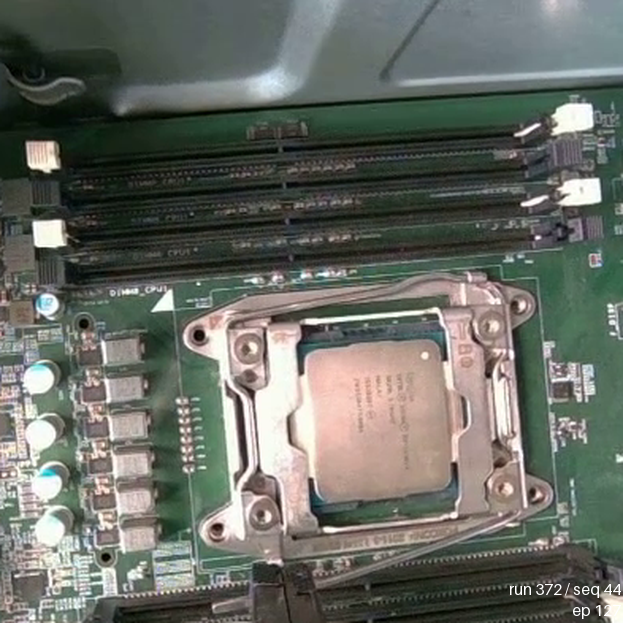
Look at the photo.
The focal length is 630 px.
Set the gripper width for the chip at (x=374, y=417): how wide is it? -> 1.5 in
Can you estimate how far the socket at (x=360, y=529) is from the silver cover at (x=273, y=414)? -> 1.6 in
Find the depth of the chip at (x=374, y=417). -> 6.8 in
